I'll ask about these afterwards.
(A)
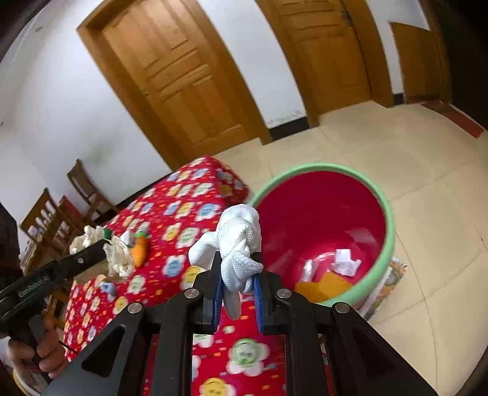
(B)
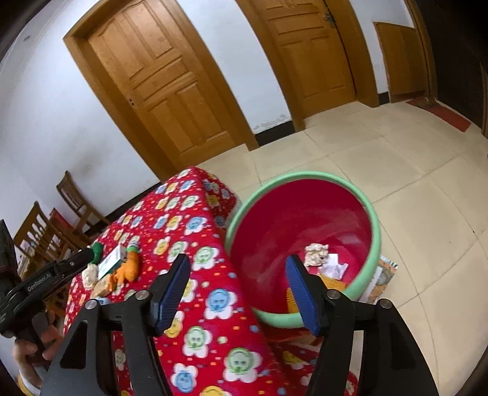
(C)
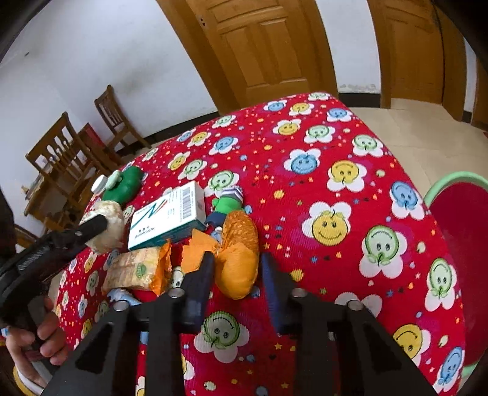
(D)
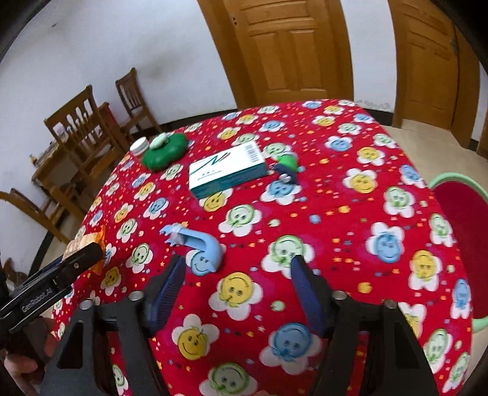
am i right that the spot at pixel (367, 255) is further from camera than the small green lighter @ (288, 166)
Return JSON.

{"answer": false}

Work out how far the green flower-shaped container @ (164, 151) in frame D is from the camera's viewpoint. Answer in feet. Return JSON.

{"answer_ft": 1.0}

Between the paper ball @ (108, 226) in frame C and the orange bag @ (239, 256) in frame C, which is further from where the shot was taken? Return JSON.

{"answer": "paper ball"}

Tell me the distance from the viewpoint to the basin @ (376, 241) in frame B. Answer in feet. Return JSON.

{"answer_ft": 0.6}

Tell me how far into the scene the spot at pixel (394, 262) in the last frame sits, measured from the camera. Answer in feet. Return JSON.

{"answer_ft": 0.4}

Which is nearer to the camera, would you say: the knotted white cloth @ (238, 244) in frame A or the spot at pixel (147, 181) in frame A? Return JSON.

{"answer": "knotted white cloth @ (238, 244) in frame A"}

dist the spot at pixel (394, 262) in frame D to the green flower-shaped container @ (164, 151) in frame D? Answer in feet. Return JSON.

{"answer_ft": 1.1}

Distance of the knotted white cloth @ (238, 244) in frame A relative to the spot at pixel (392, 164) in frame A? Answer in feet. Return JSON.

{"answer_ft": 3.9}

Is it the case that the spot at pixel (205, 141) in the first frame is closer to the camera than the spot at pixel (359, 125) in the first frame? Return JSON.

{"answer": false}

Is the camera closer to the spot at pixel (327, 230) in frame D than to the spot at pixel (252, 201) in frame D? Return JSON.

{"answer": true}

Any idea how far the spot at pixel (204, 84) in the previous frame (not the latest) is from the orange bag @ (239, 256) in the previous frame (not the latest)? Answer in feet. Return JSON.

{"answer_ft": 5.1}

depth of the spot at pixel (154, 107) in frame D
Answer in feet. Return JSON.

{"answer_ft": 5.6}

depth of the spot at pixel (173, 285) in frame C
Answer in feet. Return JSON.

{"answer_ft": 0.5}

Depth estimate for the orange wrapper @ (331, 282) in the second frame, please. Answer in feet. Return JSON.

{"answer_ft": 1.2}

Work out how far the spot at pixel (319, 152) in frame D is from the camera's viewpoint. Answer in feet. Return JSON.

{"answer_ft": 0.7}

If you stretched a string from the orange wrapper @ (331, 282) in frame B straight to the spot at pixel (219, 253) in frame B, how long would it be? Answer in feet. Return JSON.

{"answer_ft": 0.9}

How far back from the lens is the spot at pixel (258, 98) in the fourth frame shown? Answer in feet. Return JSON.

{"answer_ft": 5.0}

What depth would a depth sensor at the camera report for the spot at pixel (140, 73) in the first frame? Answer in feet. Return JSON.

{"answer_ft": 4.0}

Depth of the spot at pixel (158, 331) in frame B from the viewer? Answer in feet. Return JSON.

{"answer_ft": 0.2}

